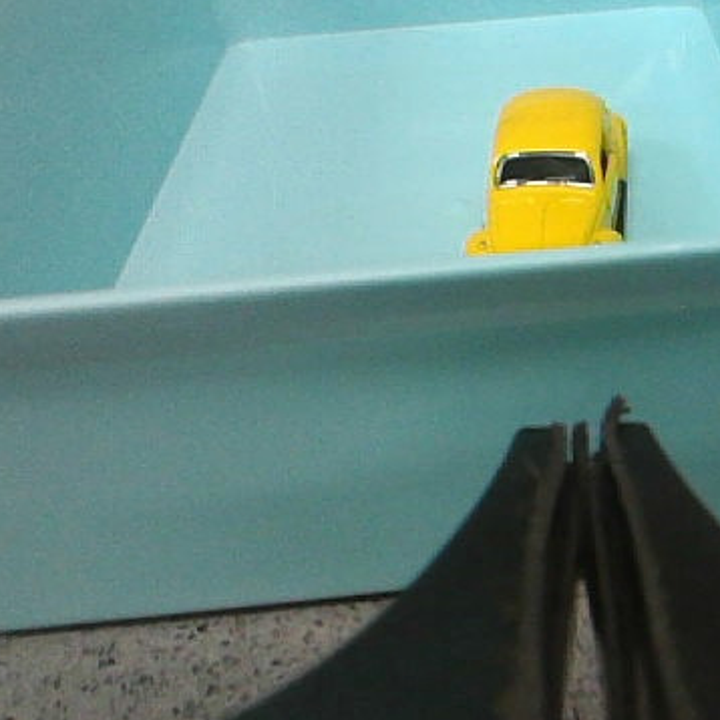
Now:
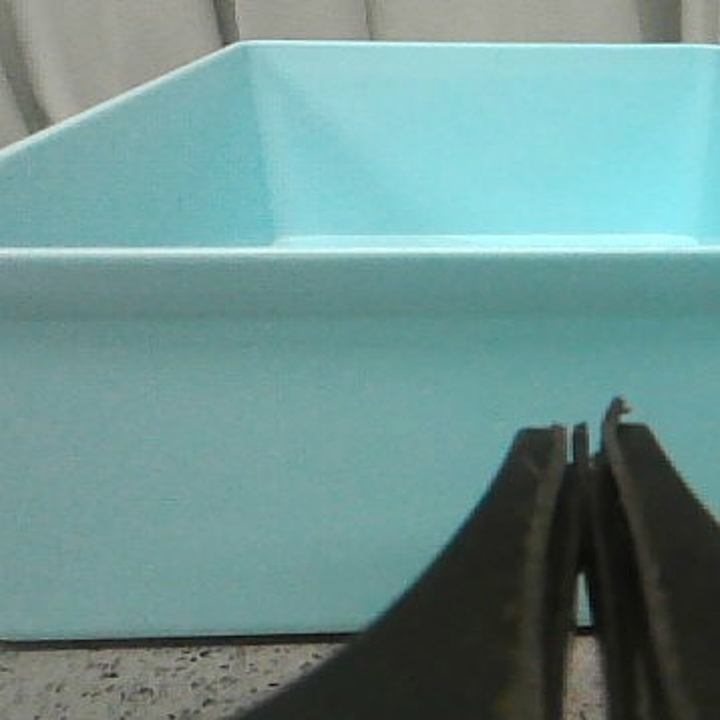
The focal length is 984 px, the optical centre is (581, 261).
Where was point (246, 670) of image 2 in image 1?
[247, 646]
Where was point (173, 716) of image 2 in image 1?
[177, 710]
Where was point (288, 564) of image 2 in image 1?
[271, 554]
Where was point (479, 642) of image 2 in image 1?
on the gripper
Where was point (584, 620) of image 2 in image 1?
hidden
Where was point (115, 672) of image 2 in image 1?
[112, 658]
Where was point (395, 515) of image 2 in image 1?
[378, 507]
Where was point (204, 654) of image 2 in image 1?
[202, 629]
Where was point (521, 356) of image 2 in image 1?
[498, 359]
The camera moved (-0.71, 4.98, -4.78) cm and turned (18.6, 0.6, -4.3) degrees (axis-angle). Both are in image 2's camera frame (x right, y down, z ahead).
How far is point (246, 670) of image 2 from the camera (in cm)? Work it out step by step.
Match in image 1: (247, 646)
Lens distortion: small
Without the rotation = (247, 646) rotated by (-18.6, -0.6, 4.3) degrees = (116, 1053)
Parallax in y = 1053 - 670 = 383 px
Pixels from centre = 1053 - 261 = 792 px
Depth = (focal length * move down - pixels from centre * move ahead) / parallax = (984 * 4.98 - 792 * (-4.78)) / 383 = (4900.32 - (-3785.76)) / 383 = 8686.08 / 383 = 22.7 cm
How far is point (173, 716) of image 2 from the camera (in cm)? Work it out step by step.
Match in image 1: (177, 710)
Lens distortion: small
Without the rotation = (177, 710) rotated by (-18.6, -0.6, 4.3) degrees = (12, 1142)
Parallax in y = 1142 - 716 = 426 px
Pixels from centre = 1142 - 261 = 881 px
Depth = (focal length * move down - pixels from centre * move ahead) / parallax = (984 * 4.98 - 881 * (-4.78)) / 426 = (4900.32 - (-4211.18)) / 426 = 9111.5 / 426 = 21.4 cm
